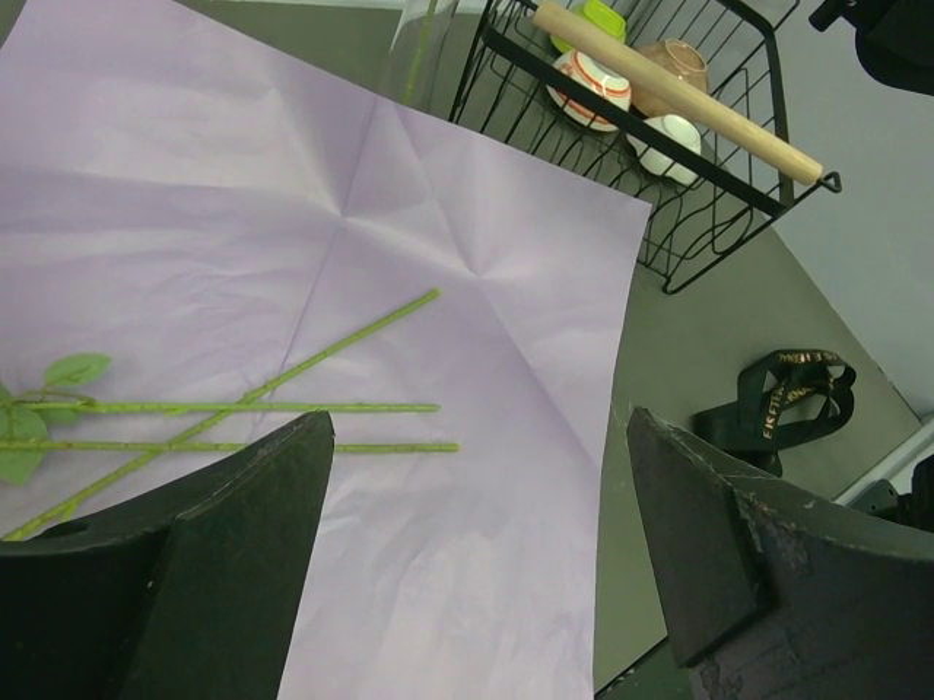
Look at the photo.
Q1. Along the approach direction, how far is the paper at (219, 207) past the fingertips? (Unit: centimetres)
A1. 29.4 cm.

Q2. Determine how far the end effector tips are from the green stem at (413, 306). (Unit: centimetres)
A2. 33.8 cm.

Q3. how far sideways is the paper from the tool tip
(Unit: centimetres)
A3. 20.7 cm to the left.

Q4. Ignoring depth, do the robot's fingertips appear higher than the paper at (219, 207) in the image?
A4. No.

